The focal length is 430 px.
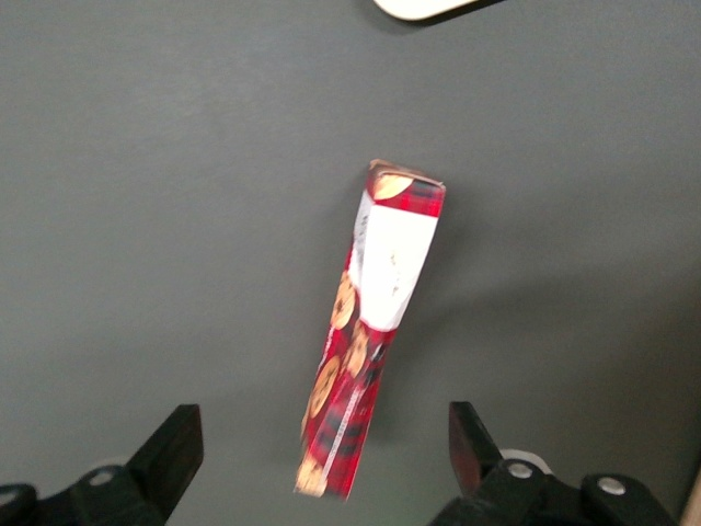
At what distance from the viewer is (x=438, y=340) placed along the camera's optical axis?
0.36 meters

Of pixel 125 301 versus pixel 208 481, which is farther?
pixel 208 481

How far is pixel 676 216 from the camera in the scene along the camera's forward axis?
325 millimetres

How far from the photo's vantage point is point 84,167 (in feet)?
1.08

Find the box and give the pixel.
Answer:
(367, 328)

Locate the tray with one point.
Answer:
(422, 6)

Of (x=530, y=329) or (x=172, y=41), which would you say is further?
(x=530, y=329)

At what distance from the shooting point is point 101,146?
32.5cm

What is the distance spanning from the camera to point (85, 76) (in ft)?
1.02

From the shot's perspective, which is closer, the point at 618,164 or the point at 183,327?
the point at 618,164

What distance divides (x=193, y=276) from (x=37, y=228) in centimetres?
13.2

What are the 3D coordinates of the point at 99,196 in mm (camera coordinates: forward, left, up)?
(336, 202, 57)

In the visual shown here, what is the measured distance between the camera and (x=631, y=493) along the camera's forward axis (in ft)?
0.30

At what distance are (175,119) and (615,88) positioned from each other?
322 mm

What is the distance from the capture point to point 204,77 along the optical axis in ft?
1.01

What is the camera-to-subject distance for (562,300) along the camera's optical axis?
1.135 feet

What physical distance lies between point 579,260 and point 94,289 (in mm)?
401

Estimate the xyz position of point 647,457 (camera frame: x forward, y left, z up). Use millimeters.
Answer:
(383, -267, -171)

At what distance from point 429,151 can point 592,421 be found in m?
0.28
